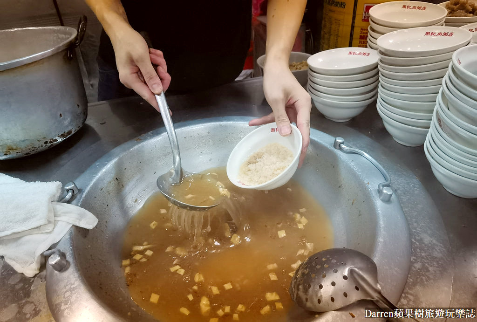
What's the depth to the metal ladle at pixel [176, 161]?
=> ~54.6cm
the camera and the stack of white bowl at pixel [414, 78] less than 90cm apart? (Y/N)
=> Y
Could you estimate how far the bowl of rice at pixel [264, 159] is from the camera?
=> ~52.2cm
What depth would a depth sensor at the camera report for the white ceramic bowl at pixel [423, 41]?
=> ~55.2cm
